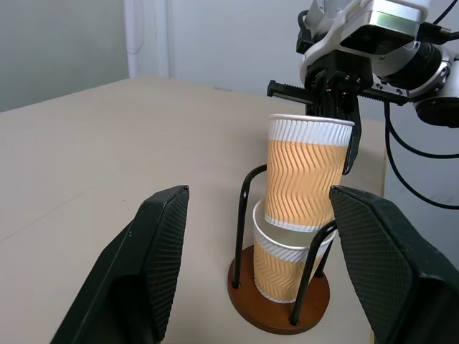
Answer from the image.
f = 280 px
What's the end-to-end length of the cup at (308, 145)?
Answer: 8.9cm
Give the depth of the cup at (308, 145) relative to the camera.
Answer: 19.9cm
Is the cup at (308, 145) more than 3cm in width? Write 1 for yes and 0 for no.
Answer: 1
What's the spatial distance between the cup at (308, 145) and the holder at (295, 318)?
Answer: 15.7cm
